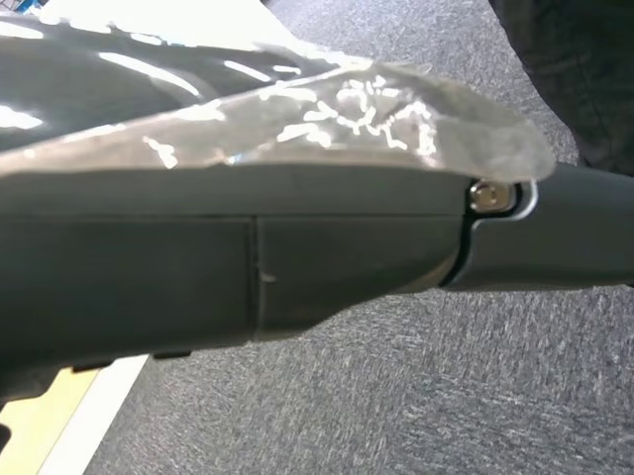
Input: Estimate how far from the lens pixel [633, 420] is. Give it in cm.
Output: In this image, the depth of pixel [633, 420] is roughly 44.5 centimeters.
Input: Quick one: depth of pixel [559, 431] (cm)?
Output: Pixel [559, 431] has a depth from the camera of 47.3 centimeters.
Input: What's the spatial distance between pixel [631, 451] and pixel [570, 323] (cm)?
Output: A straight line from pixel [631, 451] to pixel [570, 323] would be 13.0 centimeters long.
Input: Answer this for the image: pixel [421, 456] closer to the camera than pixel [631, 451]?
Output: no
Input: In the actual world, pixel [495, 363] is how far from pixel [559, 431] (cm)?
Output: Taking depth into account, pixel [495, 363] and pixel [559, 431] are 9.0 centimeters apart.
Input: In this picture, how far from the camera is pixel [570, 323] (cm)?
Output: The photo places pixel [570, 323] at a depth of 50.1 centimeters.
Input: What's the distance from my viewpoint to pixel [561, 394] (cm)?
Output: Pixel [561, 394] lies at roughly 48.4 centimeters from the camera.
